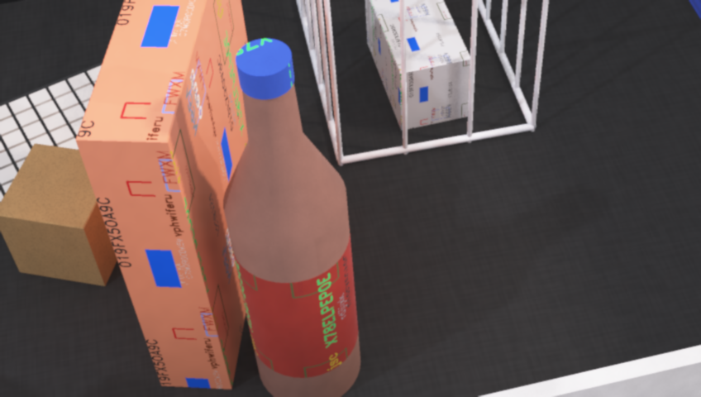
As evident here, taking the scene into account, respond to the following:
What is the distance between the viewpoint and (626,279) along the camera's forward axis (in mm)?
843

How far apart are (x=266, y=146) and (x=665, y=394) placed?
11.48 inches

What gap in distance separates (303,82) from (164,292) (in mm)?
352

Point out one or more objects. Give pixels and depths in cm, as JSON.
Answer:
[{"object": "box", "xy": [426, 59], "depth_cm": 91.7}]

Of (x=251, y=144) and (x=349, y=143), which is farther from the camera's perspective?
(x=349, y=143)

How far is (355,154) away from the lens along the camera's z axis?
93.6cm

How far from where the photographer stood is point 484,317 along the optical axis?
0.827 metres

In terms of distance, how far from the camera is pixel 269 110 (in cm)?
59.2

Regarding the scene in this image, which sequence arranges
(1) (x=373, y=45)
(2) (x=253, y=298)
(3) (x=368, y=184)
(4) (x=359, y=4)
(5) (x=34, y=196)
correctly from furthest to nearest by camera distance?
(4) (x=359, y=4) → (1) (x=373, y=45) → (3) (x=368, y=184) → (5) (x=34, y=196) → (2) (x=253, y=298)

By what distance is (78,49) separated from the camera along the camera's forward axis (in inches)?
41.59

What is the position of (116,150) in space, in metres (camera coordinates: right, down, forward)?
(-0.131, -0.027, 0.609)

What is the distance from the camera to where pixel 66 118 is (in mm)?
973

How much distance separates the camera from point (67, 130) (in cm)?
95.9

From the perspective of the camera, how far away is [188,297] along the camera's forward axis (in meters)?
0.712

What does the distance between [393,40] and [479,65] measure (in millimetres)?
113

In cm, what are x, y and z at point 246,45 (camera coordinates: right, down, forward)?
(-5.6, -8.2, 58.9)

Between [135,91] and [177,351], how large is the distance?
216 mm

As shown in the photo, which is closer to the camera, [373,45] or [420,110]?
[420,110]
